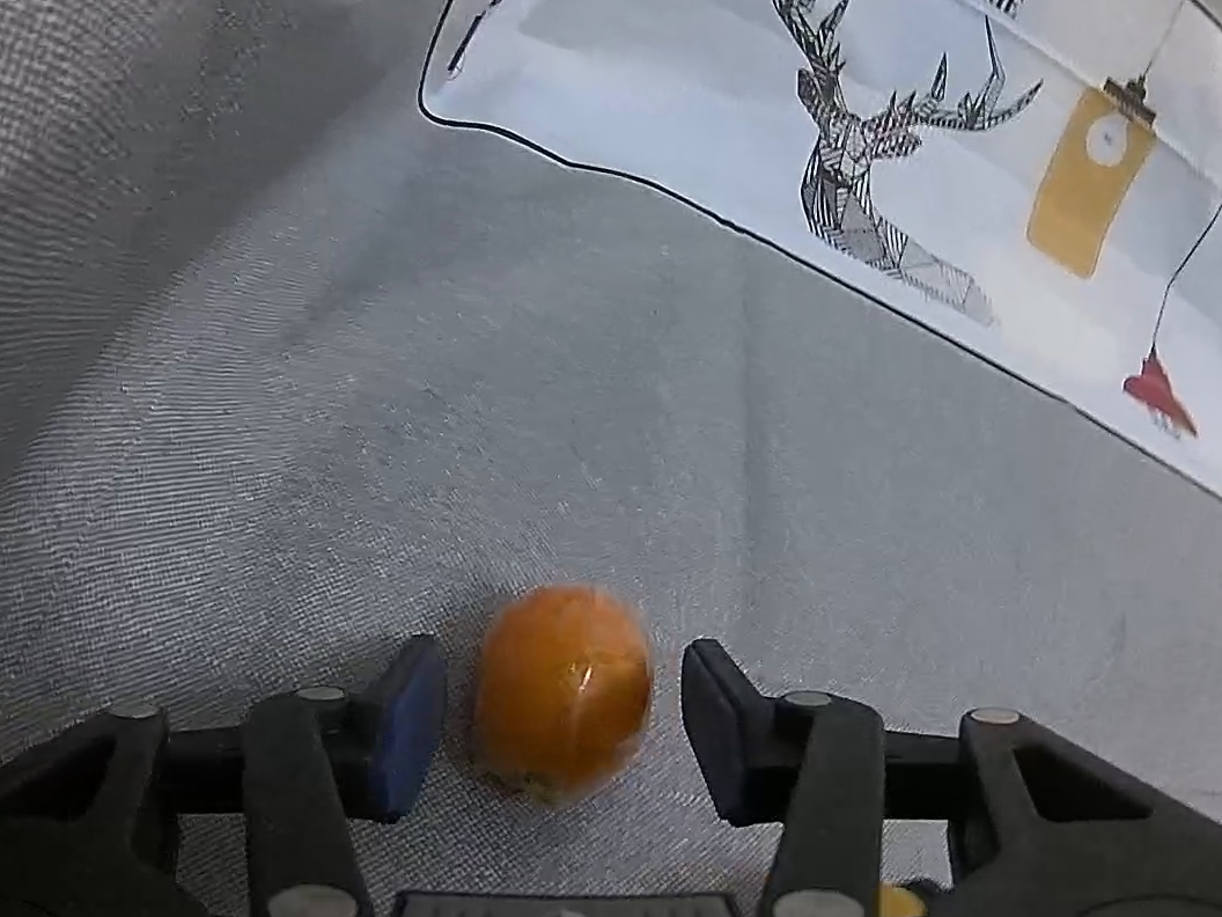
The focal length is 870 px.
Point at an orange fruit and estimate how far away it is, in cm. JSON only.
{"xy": [567, 672], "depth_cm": 14.6}
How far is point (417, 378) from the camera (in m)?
0.225
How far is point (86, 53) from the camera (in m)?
0.072
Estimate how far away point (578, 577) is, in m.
0.204
